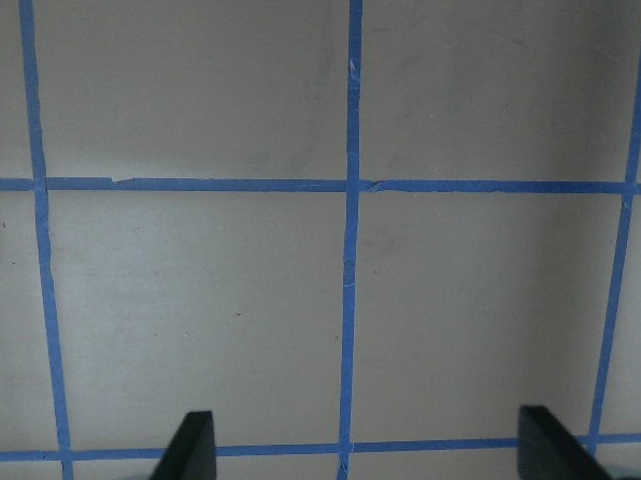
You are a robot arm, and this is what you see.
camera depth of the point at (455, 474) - 19.1 inches.
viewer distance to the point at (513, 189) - 17.0 inches.
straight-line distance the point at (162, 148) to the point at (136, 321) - 5.9 inches.
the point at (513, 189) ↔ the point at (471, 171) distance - 1.6 inches.
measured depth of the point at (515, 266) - 17.5 inches.
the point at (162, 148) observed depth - 16.0 inches.
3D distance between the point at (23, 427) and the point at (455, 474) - 15.9 inches.
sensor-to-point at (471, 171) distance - 16.7 inches.
